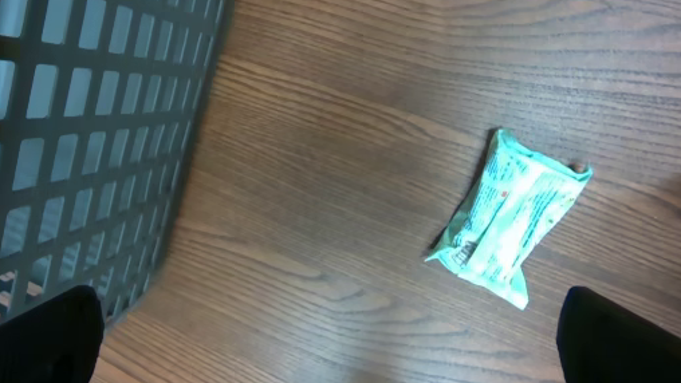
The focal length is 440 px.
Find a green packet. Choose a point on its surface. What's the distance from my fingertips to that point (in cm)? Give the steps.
Where the fingertips would meet: pixel (318, 312), depth: about 9.5 cm
Green packet: pixel (527, 189), depth: about 33.8 cm
Ahead = object depth - fingertip depth = 33.8 - 9.5 = 24.3 cm
Right of the fingertips: about 16.1 cm
Down from the fingertips: about -0.9 cm
Straight-line distance = sqrt(ahead^2 + right^2 + down^2) = sqrt(24.3^2 + 16.1^2 + (-0.9)^2) = 29.2 cm
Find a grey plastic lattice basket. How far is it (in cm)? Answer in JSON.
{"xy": [74, 22], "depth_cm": 20.5}
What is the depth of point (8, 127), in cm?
18.6
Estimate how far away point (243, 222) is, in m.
0.418
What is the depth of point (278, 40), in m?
0.391
